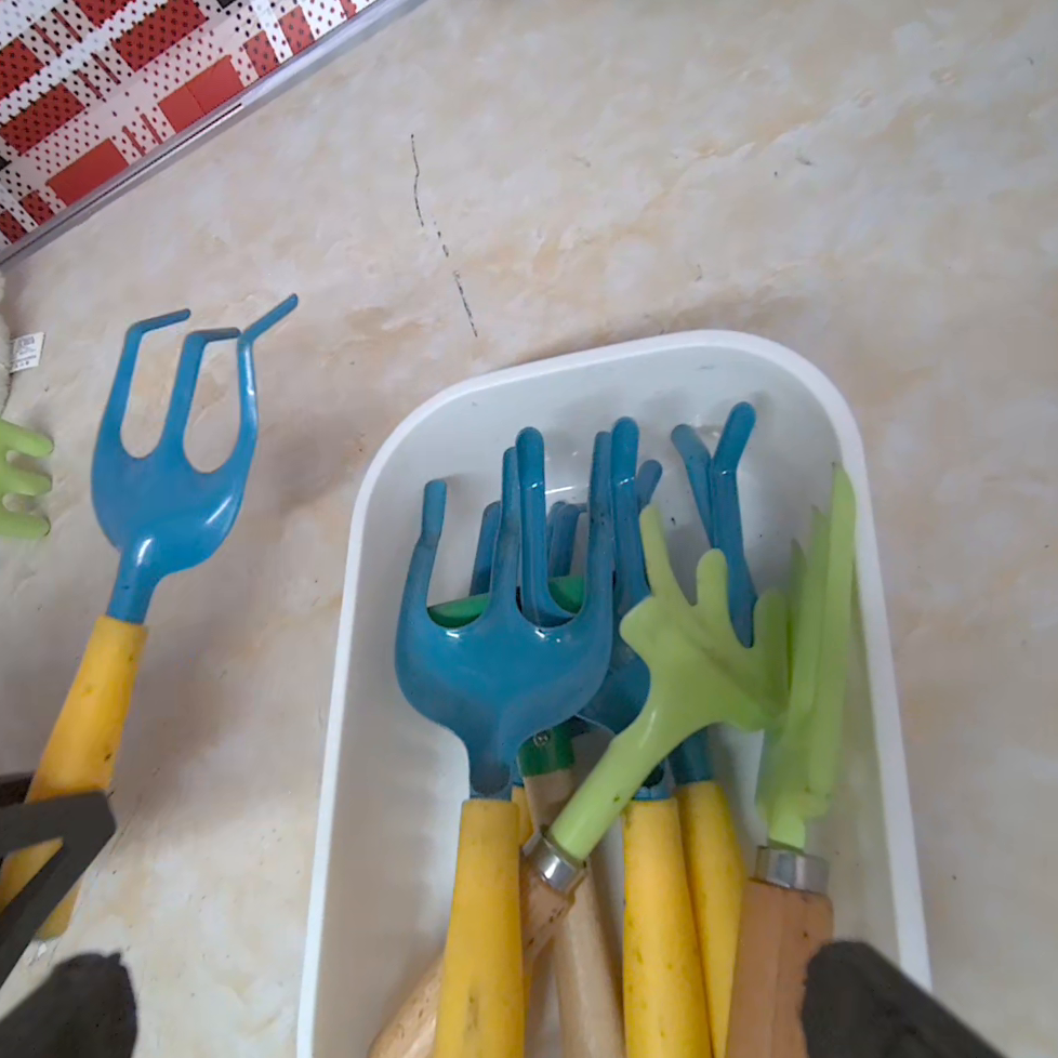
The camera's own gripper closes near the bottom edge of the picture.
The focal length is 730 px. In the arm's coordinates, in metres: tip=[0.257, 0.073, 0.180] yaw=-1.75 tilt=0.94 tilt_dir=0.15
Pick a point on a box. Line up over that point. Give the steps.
Box: at (348, 742)
Spot straight below the gripper: (656, 966)
Gap right in the image: about -0.092 m
Gap up in the image: about 0.063 m
Image right, in the arm's axes = (cos(yaw), sin(yaw)) = (cos(-1.75), sin(-1.75)) = (-0.178, -0.984)
Image up, in the arm's axes = (-sin(yaw), cos(yaw)) = (0.984, -0.178)
Move = gap right * image right + gap up * image up = -0.092 * (-0.178, -0.984) + 0.063 * (0.984, -0.178) = (0.078, 0.079) m
Target = tip + move = (0.257, 0.073) + (0.078, 0.079) = (0.335, 0.152) m
Distance to move = sqrt(0.078^2 + 0.079^2) = 0.111 m
Lined up already (within 0.02 m)? 0.111 >= 0.02, so no
